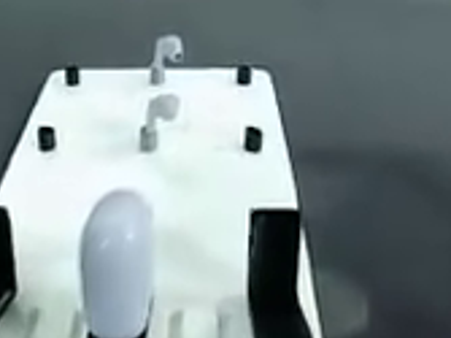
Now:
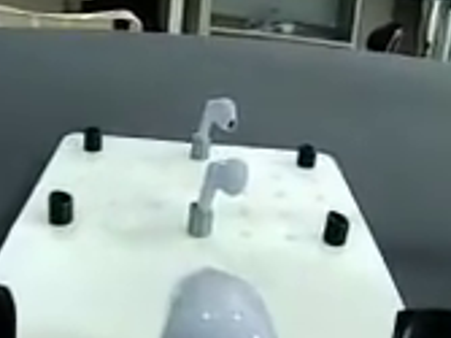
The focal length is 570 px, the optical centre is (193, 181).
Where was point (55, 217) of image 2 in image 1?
[43, 145]
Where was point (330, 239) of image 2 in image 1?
[249, 148]
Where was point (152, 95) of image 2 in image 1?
[125, 26]
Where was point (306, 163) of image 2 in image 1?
[244, 81]
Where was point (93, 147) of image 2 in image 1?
[72, 82]
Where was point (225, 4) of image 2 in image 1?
out of view
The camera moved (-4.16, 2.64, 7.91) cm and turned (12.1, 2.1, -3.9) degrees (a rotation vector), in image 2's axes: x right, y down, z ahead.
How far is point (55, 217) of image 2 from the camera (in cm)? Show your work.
Same point in image 1: (43, 145)
Lens distortion: small
Corrected for the turn = (43, 145) rotated by (-12.1, -2.1, 3.9) degrees = (18, 255)
Parallax in y = 255 - 217 = 38 px
Pixels from centre = 255 - 181 = 74 px
Depth = (focal length * move down - pixels from centre * move ahead) / parallax = (570 * 2.64 - 74 * 7.91) / 38 = (1504.8 - 585.34) / 38 = 919.46 / 38 = 24.2 cm
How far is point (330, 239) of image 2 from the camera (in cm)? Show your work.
Same point in image 1: (249, 148)
Lens distortion: small
Corrected for the turn = (249, 148) rotated by (-12.1, -2.1, 3.9) degrees = (226, 272)
Parallax in x = 226 - 330 = -104 px
Pixels from centre = 226 - 193 = 33 px
Depth = (focal length * move right - pixels from centre * move ahead) / parallax = (570 * (-4.16) - 33 * 7.91) / (-104) = (-2371.2 - 261.03) / (-104) = -2632.23 / (-104) = 25.3 cm
